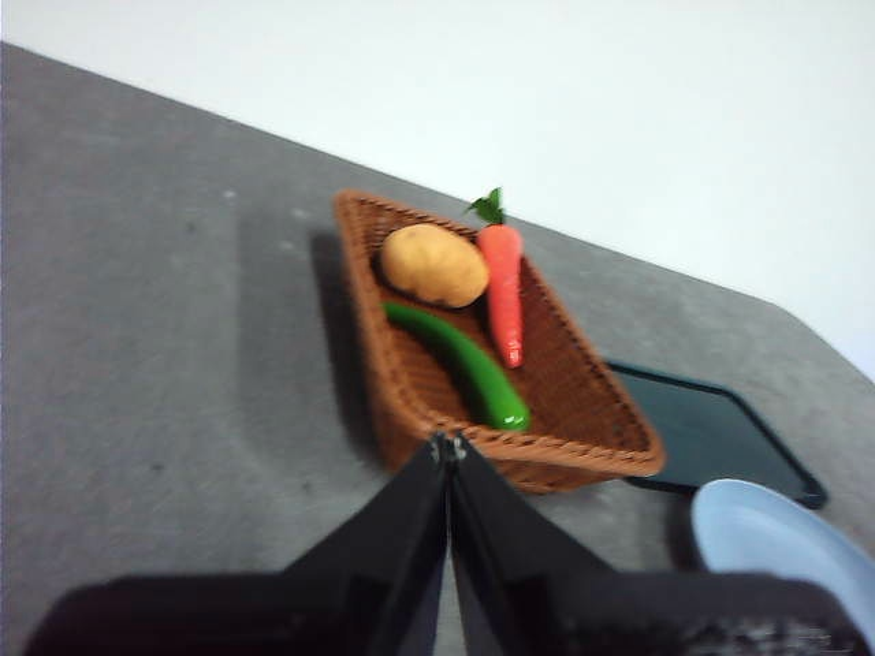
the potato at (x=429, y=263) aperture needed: 61 mm.
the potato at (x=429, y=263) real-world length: 90 mm.
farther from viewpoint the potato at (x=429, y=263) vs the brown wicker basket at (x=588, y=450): The potato.
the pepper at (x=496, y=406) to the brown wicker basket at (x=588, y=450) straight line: 66 mm.
